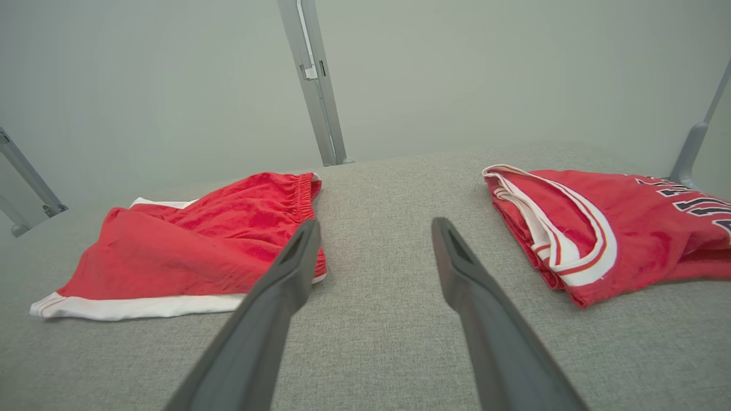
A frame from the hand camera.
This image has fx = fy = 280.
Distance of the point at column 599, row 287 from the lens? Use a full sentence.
Seen from the camera, the point at column 599, row 287 lies at a depth of 19.0 cm.

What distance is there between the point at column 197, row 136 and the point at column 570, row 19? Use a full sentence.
A straight line from the point at column 197, row 136 to the point at column 570, row 19 would be 83.5 cm long.

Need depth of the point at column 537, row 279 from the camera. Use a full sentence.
From where the picture was taken, the point at column 537, row 279 is about 22.5 cm away.

